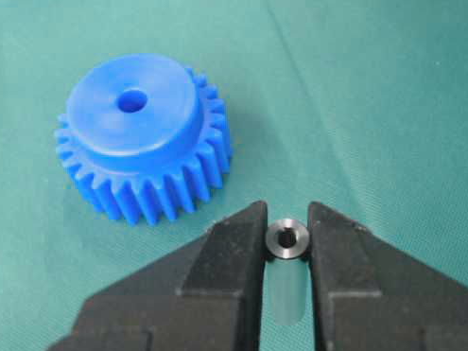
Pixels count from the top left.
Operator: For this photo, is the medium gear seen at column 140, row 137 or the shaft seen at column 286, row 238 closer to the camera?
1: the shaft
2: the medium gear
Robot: 1
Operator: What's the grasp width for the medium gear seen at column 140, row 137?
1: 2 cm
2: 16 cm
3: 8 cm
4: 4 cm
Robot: 3
